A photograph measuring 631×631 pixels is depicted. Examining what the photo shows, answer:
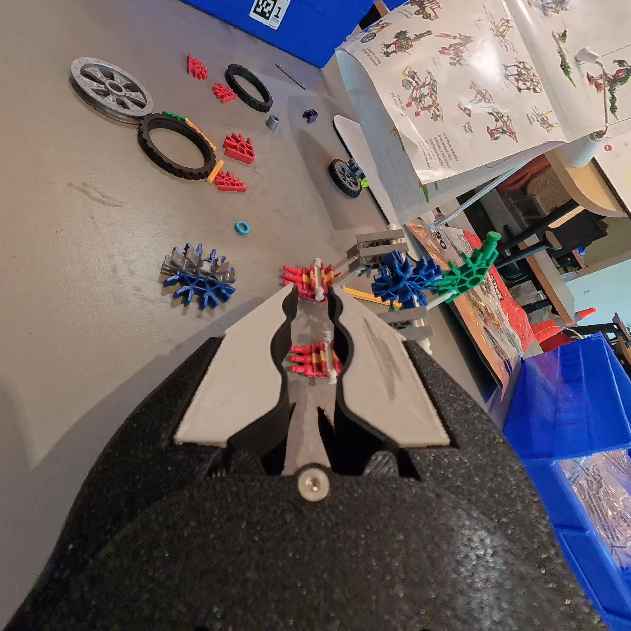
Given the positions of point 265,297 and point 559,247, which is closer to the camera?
point 265,297

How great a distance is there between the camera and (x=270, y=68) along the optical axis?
0.29 metres

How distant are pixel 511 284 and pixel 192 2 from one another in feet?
14.11

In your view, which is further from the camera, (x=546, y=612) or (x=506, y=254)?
(x=506, y=254)

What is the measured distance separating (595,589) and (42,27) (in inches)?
22.16

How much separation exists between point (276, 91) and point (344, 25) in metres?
0.15

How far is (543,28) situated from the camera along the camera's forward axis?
227 mm

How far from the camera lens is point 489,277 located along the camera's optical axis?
0.48 m

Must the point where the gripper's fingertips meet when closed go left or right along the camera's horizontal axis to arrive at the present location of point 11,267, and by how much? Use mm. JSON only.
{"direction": "left", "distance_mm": 119}

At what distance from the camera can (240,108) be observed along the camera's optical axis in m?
0.23

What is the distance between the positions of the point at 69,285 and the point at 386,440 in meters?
0.14

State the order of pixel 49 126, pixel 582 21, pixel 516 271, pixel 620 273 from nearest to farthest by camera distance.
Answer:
pixel 49 126, pixel 582 21, pixel 516 271, pixel 620 273

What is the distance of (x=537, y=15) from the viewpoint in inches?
9.05

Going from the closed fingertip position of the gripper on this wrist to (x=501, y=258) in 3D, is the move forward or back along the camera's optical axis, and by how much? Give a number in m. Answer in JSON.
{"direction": "forward", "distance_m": 1.195}

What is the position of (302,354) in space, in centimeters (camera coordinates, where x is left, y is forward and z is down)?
(0.8, 16.9, 2.5)

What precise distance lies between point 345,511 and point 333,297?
0.291 ft

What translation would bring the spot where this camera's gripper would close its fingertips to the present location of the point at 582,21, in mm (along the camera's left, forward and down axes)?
(-248, 94, -259)

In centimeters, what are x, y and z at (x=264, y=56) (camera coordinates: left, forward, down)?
(5.7, 29.7, -29.1)

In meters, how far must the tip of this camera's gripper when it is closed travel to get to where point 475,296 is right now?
0.34

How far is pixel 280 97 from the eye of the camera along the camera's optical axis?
284 millimetres

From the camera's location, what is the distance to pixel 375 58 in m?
0.21

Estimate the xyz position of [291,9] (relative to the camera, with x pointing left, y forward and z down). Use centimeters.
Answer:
(2.7, 28.9, -33.4)

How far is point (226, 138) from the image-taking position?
0.662 feet

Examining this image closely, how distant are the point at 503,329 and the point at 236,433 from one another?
479mm

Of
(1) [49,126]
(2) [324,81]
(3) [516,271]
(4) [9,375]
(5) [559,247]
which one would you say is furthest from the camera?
(3) [516,271]

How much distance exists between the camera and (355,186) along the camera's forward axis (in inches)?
11.91
